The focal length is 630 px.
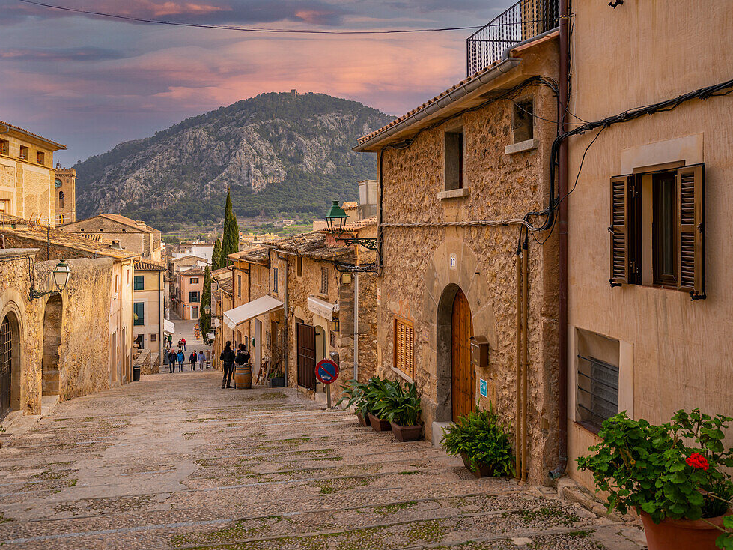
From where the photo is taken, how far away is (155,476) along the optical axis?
7261 millimetres

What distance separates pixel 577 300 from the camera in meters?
6.16

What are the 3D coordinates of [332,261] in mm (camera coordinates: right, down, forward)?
(-801, -304, 14531)

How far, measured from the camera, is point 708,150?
4414mm

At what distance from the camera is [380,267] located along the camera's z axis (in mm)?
11746

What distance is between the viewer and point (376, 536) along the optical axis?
5.09 meters

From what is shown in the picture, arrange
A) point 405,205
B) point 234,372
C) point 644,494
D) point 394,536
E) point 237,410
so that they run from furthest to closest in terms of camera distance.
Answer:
point 234,372 > point 237,410 > point 405,205 > point 394,536 > point 644,494

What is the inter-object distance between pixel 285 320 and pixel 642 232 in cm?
1477

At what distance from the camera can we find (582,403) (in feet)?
20.3

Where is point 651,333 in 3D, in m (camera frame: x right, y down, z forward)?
(2.28, 0.47, 5.05)

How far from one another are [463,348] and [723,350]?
4.64 meters

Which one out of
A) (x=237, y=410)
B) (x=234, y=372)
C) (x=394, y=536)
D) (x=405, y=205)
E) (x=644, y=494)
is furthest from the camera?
(x=234, y=372)

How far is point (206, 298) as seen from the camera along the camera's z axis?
50.5m

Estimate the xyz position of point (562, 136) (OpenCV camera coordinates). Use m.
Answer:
(1.91, -1.35, 6.13)

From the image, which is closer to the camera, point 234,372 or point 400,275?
point 400,275

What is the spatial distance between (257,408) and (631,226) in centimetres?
1060

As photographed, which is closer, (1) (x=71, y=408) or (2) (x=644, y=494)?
(2) (x=644, y=494)

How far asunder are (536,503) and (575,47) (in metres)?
4.38

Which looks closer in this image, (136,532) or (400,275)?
(136,532)

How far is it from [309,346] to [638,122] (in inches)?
526

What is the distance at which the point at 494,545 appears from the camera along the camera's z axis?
15.9ft

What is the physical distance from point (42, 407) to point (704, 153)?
13.3m

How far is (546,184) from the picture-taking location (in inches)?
252
